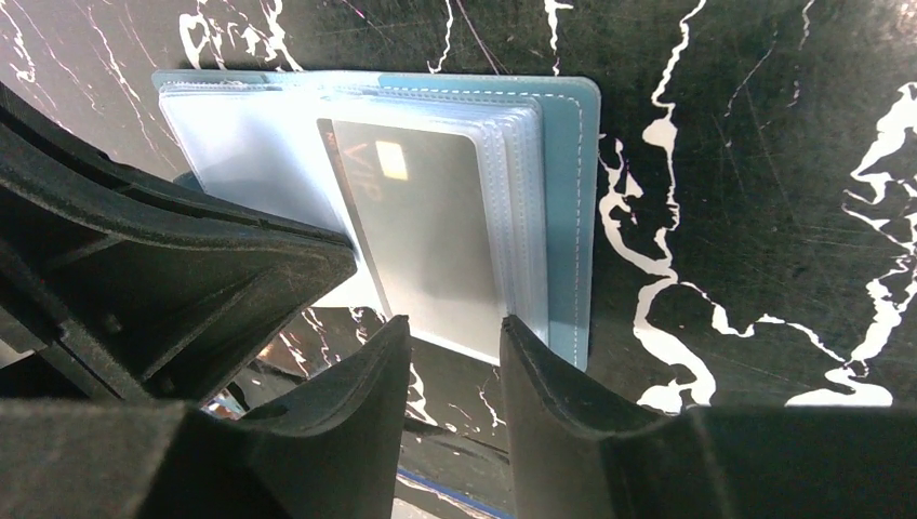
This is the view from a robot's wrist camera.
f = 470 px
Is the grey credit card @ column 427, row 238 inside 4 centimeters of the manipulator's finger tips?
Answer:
Yes
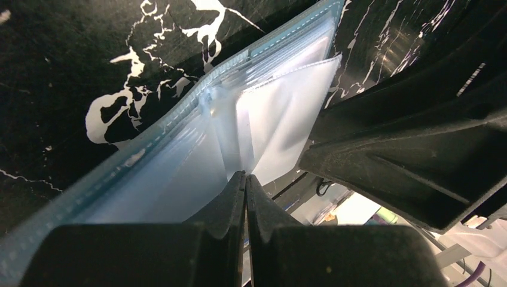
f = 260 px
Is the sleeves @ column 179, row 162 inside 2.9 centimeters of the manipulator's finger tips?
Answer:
No
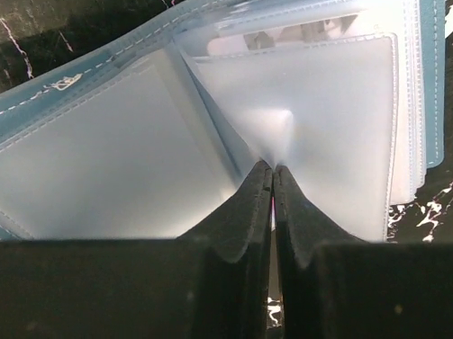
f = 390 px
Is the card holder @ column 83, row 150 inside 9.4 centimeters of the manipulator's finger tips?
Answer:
Yes
